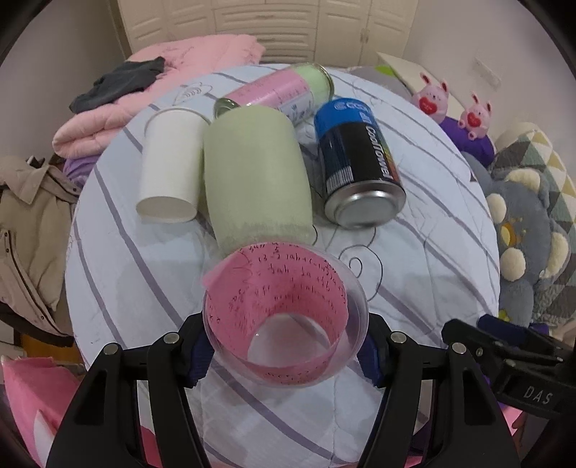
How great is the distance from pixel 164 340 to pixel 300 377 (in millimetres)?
56

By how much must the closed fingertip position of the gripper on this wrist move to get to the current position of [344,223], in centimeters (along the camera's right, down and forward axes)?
(4.9, -4.5, 4.1)

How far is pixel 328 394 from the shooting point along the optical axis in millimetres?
126

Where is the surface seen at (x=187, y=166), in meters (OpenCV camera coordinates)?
(-0.074, -0.055, 0.155)

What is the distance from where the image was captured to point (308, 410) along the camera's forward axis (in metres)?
0.120

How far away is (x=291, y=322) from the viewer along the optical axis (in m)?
0.151

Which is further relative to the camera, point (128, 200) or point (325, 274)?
point (128, 200)

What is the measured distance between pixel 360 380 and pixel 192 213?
0.603ft

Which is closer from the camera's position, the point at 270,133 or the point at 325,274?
the point at 325,274

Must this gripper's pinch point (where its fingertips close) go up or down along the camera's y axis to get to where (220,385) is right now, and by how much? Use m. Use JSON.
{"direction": "down", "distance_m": 0.070}

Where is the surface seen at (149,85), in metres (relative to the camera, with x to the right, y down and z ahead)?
(-0.523, -0.591, 0.602)

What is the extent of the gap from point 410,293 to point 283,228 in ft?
0.403

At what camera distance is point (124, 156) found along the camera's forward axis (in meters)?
0.223

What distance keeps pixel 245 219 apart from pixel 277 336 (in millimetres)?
86

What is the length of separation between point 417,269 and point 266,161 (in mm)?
151

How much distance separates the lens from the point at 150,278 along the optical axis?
158 millimetres

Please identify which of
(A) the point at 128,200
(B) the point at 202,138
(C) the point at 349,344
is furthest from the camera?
(A) the point at 128,200

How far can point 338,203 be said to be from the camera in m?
0.150

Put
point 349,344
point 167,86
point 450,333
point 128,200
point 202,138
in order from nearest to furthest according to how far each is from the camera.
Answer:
1. point 349,344
2. point 450,333
3. point 202,138
4. point 128,200
5. point 167,86

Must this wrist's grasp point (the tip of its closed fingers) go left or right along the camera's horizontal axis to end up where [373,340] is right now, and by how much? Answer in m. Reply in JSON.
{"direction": "right", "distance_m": 0.036}

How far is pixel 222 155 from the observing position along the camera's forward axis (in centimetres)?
13.6

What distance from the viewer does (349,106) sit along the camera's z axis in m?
0.169

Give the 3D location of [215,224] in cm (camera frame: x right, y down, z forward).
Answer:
(-4.2, -0.7, 13.4)

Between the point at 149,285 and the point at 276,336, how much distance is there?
0.357 feet

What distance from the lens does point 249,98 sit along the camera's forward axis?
0.169 metres

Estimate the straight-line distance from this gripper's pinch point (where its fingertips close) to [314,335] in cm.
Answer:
4.5

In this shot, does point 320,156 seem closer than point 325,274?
No
